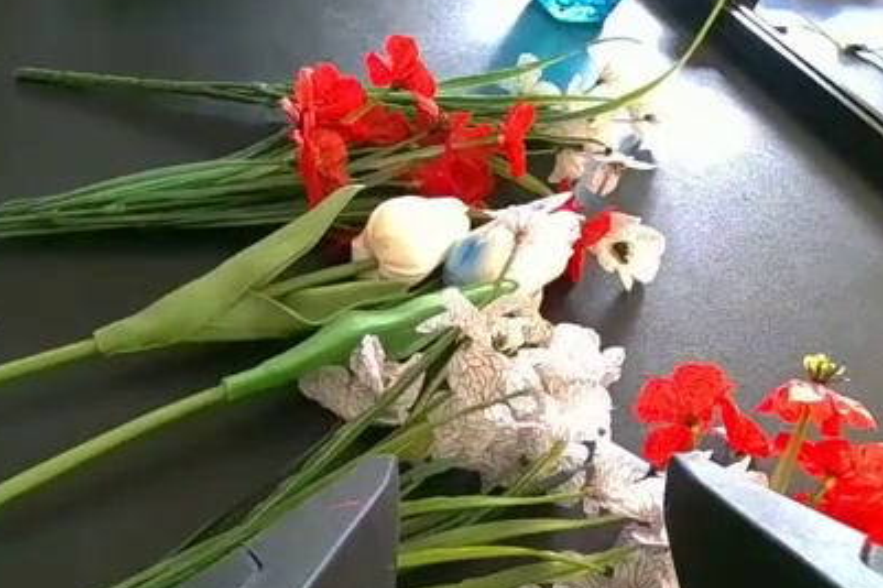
### What's the actual width across the white bloom @ (415, 225), in inches? Tell me briefly.
Something like 1.2 inches.

### Which is nearest the camera out of the red flower @ (802, 397) and the white bloom @ (415, 225)? Tell me briefly.
I'd say the red flower.

### need distance the red flower @ (802, 397) to the white bloom @ (415, 225)
I need it in inches. Tell me briefly.
Around 5.5 inches, point to point.

